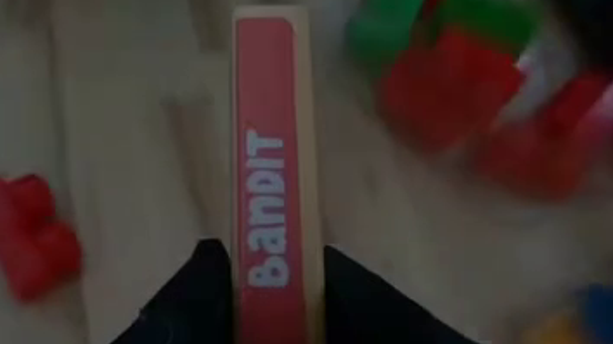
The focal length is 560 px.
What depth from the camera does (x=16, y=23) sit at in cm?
33.3

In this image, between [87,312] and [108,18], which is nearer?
[87,312]

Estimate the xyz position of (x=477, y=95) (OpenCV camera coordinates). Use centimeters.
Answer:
(10.3, -4.7, 36.5)

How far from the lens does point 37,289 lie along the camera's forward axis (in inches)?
10.30

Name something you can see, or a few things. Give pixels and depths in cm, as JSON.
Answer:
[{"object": "tan wooden bar", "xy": [269, 229], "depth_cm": 9.3}]

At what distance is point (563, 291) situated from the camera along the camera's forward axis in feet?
1.205

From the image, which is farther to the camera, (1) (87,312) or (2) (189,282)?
(1) (87,312)

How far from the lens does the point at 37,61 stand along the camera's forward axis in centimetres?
32.7

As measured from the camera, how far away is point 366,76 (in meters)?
0.392

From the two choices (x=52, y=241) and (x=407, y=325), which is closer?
(x=407, y=325)

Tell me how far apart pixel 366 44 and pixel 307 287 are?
31.4cm

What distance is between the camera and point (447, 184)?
376mm

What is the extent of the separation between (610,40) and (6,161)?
428 mm

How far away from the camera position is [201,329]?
6.9 centimetres

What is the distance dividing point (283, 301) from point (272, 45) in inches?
1.85

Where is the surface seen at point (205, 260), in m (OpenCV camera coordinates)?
(-0.018, 0.015, 0.095)

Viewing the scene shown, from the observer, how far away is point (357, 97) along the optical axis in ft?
1.259

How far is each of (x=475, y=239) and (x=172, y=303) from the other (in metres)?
0.314
